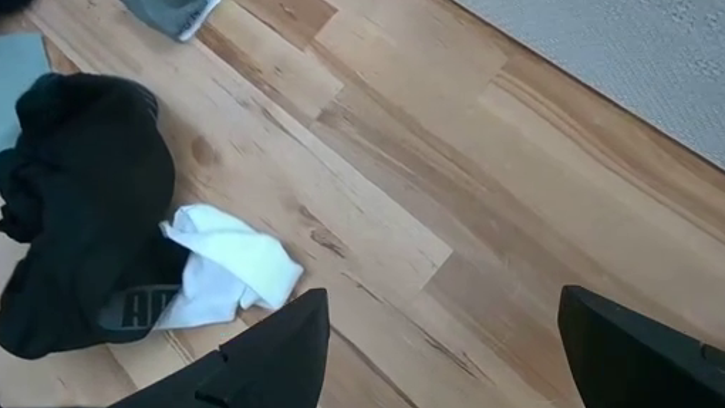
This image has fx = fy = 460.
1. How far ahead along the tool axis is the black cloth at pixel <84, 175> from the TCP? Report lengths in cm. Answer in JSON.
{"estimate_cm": 22.3}
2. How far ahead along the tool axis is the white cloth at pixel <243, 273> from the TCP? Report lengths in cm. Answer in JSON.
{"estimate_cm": 18.0}
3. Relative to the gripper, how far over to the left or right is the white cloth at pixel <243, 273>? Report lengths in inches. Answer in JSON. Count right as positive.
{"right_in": -4.8}
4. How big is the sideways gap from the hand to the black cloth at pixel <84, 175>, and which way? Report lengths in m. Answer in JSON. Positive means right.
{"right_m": -0.244}
